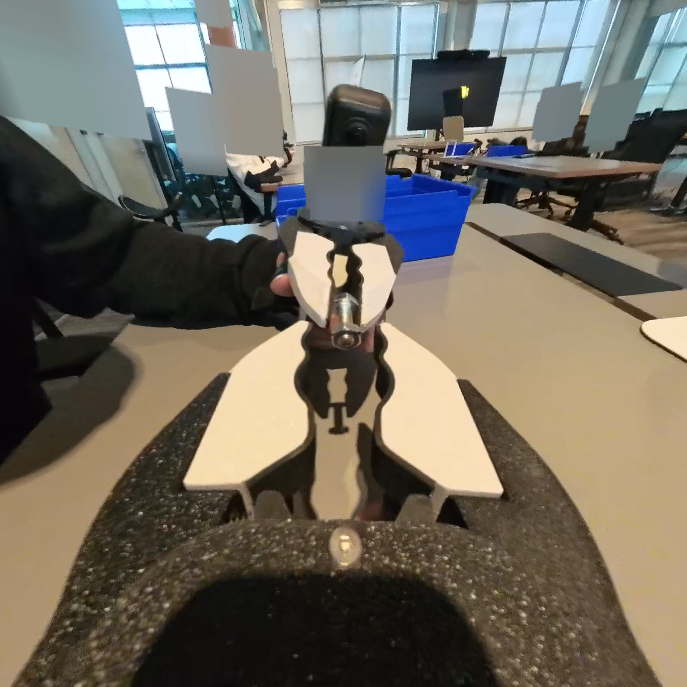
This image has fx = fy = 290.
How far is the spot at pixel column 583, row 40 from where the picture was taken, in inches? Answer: 195.9in
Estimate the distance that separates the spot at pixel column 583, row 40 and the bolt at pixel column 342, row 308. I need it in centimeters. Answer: 822.5cm
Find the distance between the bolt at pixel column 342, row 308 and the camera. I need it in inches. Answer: 5.9in
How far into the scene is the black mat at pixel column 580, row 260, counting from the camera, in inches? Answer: 17.5in
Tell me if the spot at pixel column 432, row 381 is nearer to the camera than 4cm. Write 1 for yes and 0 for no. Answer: 0
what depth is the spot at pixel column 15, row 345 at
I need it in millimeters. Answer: 254mm
